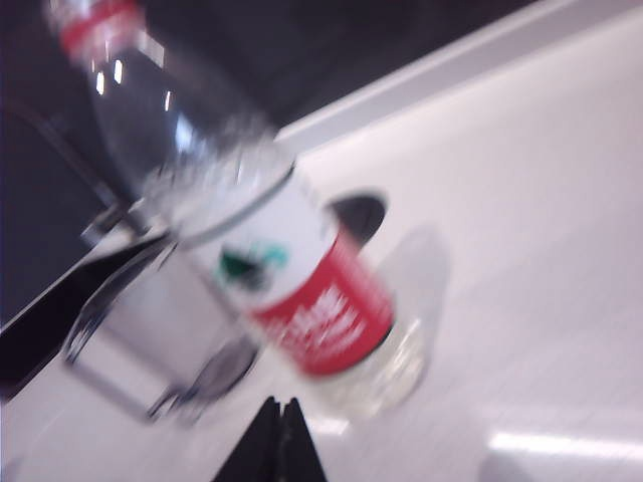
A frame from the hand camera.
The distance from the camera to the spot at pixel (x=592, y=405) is 17.9 cm.
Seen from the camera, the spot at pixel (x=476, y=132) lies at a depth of 47.6 cm.
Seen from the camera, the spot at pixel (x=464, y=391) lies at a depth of 21.7 cm.
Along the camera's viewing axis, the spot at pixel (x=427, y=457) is 19.9 cm out.
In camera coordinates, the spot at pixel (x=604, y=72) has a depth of 43.0 cm.
